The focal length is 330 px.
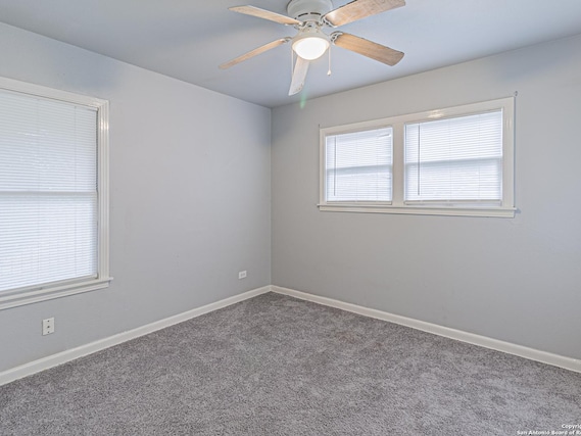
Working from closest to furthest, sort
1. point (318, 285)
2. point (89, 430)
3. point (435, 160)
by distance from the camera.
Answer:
point (89, 430), point (435, 160), point (318, 285)

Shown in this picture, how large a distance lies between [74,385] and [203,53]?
2679 mm

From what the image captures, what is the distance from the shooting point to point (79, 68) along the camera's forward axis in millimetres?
2613

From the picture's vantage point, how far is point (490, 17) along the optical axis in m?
2.26

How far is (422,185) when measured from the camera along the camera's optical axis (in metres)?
3.33

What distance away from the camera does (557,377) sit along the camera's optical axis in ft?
8.18

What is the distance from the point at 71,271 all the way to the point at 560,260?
3855mm

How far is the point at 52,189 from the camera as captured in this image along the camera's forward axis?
2.50 meters

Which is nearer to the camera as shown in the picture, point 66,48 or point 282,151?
point 66,48

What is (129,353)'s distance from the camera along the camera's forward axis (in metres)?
2.72

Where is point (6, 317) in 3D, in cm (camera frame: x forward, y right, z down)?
(229, -202, 70)

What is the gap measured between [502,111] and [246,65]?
2.22m

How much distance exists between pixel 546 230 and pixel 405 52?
1.81 meters

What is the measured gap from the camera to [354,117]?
12.3 feet

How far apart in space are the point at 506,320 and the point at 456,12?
242 cm

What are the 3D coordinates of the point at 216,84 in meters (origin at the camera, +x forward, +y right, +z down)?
(3.47, -0.78, -1.41)

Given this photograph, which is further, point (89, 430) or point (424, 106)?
point (424, 106)

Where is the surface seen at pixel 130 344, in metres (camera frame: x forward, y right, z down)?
(2.90, -1.42, 1.12)

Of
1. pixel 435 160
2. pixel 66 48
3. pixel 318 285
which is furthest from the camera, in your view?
pixel 318 285

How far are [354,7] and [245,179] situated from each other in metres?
2.67

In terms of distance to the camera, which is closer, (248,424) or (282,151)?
(248,424)

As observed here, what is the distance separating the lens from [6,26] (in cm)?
223

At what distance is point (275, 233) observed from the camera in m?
4.53
